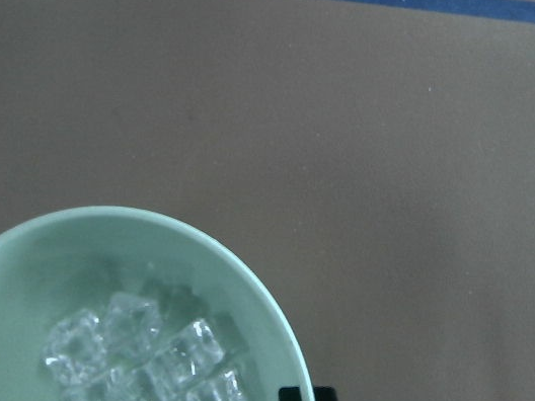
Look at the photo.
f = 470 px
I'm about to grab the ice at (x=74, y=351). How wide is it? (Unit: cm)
2.4 centimeters
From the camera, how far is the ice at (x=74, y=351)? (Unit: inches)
7.3 inches
